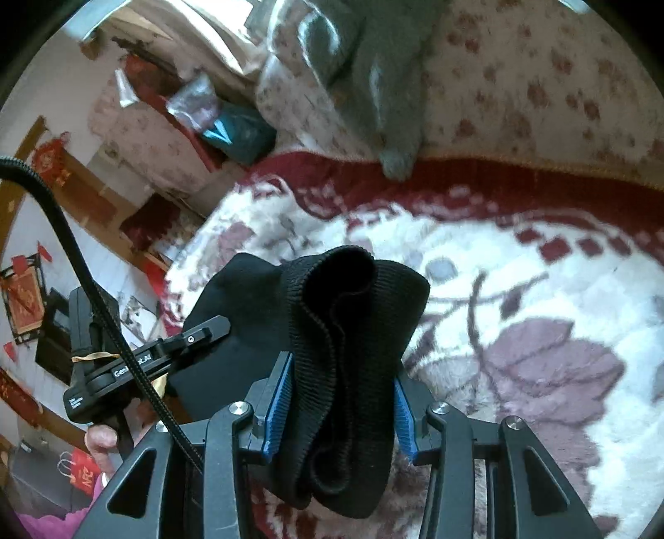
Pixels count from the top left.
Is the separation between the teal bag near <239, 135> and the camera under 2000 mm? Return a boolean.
true

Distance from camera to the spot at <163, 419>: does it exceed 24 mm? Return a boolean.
true

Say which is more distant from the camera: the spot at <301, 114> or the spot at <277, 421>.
In terms of distance to the camera, between the spot at <301, 114> and the spot at <277, 421> the larger belongs to the spot at <301, 114>.

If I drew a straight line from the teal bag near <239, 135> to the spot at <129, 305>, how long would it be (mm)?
The Euclidean distance from the teal bag near <239, 135> to the spot at <129, 305> measures 1521 mm.

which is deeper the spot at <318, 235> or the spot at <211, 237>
Of the spot at <318, 235> and the spot at <211, 237>, the camera is farther from the spot at <211, 237>.

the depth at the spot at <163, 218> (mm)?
The depth at the spot at <163, 218> is 1080 mm.

